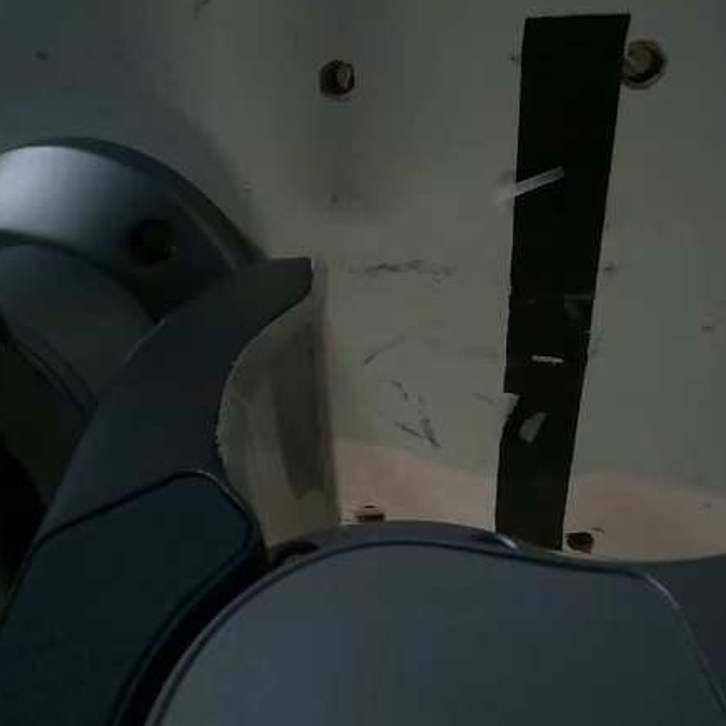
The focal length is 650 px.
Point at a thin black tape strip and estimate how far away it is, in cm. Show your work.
Position in the image: (558, 277)
Opposite edges: (510, 272), (595, 282)
Apparent span = sqrt((595 - 510)^2 + (282 - 272)^2) = 86 px
Actual span ≈ 2.0 cm
Distance from the camera = focal length * actual span / apparent span = 650 * 2.0 / 86 = 15.1 cm
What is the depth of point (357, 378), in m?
0.191
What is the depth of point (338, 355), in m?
0.189
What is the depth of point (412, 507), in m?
0.210
